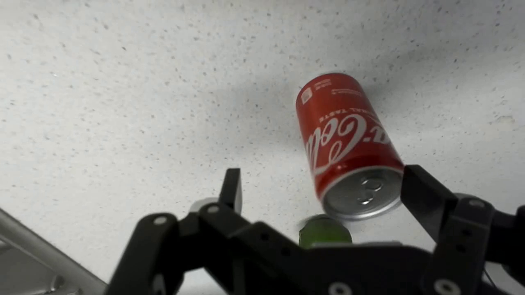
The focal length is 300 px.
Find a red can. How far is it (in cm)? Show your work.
Pixel: (344, 127)
Edges: (307, 155), (388, 135)
Size in pixels = √((388 − 307)² + (155 − 135)²) = 83 px
Physical size ≈ 5.1 cm
Depth = focal length × physical size ÷ size in pixels = 300 × 5.1 ÷ 83 = 18.4 cm
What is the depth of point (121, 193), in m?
0.318
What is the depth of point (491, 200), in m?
0.395
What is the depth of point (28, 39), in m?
0.200
